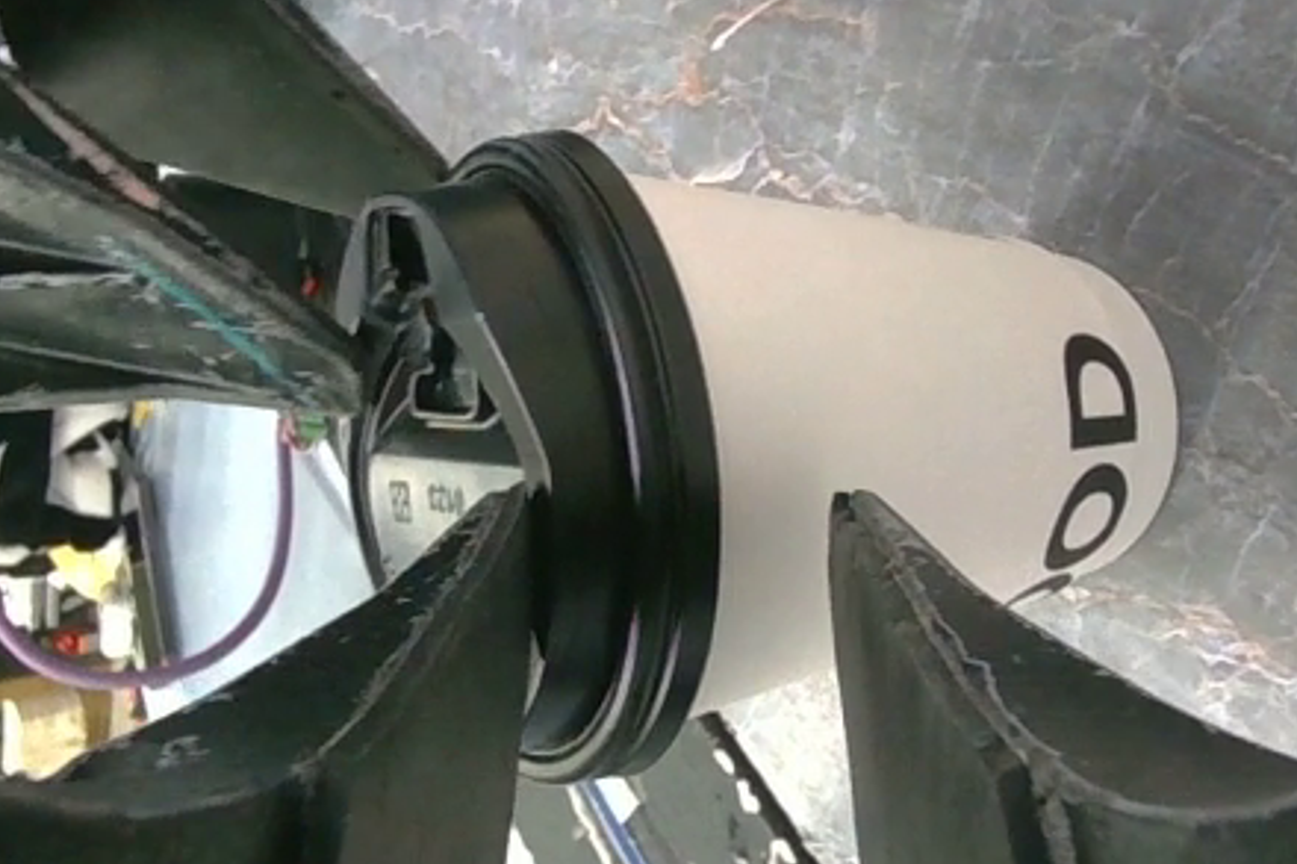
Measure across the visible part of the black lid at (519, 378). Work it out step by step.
Actual span: about 8.2 cm
Edges: (484, 150), (582, 776)
Span in pixels = sqrt((582 - 484)^2 + (776 - 150)^2) = 634 px
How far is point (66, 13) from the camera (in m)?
0.197
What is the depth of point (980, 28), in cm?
24.8
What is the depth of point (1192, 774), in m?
0.069
